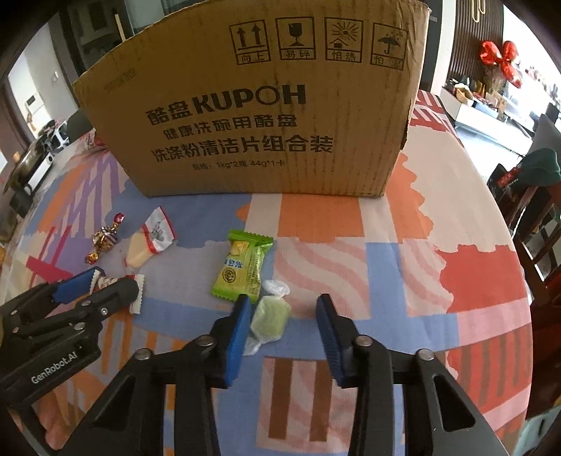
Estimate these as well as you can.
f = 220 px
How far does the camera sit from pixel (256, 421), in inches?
4 inches from the camera.
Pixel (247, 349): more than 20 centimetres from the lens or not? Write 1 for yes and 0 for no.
0
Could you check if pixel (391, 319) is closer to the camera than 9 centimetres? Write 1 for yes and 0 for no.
0
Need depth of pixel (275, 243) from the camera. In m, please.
Its depth is about 0.15 metres.
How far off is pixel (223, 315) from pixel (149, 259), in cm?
Roughly 8 centimetres in a straight line.
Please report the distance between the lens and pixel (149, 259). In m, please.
Its depth is about 0.15 metres.
